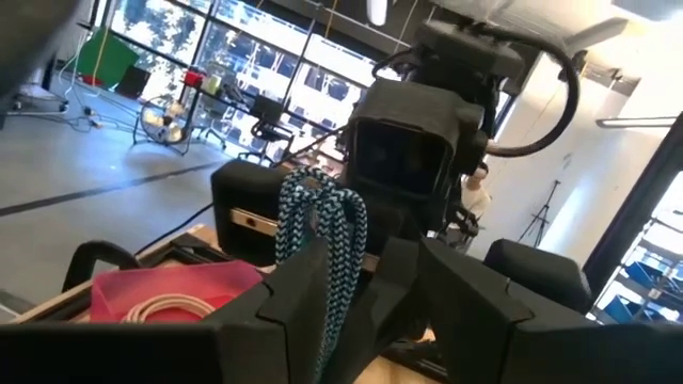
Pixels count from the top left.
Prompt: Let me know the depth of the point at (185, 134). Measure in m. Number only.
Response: 4.38

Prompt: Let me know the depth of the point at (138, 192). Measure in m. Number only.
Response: 2.84

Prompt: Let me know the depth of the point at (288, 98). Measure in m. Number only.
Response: 4.55

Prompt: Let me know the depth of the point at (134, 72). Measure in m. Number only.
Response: 4.45

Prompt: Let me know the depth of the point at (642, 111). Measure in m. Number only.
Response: 3.66

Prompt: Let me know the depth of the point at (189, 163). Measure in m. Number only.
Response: 3.99

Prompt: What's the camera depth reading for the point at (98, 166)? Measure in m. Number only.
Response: 2.96

